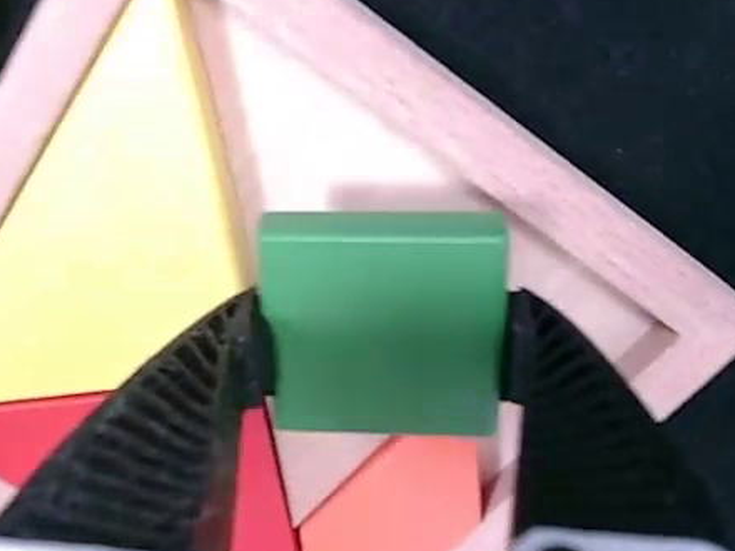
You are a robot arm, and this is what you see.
How broad is the green square in centimetres?
Answer: about 3.6 cm
What's the camera's distance to the red triangle at 7,438 in centimetres?
Answer: about 14.3 cm
